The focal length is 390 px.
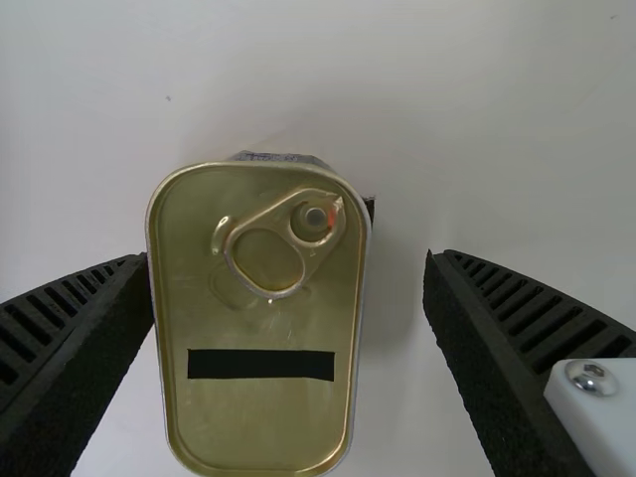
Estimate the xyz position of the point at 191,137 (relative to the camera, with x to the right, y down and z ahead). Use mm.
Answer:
(-46, -36, 139)

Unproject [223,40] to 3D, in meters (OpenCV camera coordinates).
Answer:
(-0.032, -0.066, 0.129)

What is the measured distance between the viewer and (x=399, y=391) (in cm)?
17.5

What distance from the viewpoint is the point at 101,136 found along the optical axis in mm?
139

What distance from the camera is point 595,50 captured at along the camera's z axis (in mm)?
130

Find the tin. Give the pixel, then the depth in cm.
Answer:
(229, 422), 11.7 cm

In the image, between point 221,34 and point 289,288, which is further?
point 221,34

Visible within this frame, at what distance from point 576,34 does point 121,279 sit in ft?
0.52

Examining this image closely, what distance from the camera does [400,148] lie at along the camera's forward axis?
14.1cm

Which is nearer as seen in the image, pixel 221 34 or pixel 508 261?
pixel 221 34

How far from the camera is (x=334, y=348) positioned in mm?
112

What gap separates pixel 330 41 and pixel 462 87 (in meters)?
0.05

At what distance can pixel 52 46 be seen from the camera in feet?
0.42

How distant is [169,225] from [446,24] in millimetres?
108

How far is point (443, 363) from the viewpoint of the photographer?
0.17 meters

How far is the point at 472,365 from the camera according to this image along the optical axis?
8.3 centimetres

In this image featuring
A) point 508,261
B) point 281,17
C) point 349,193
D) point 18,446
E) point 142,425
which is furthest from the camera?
point 142,425
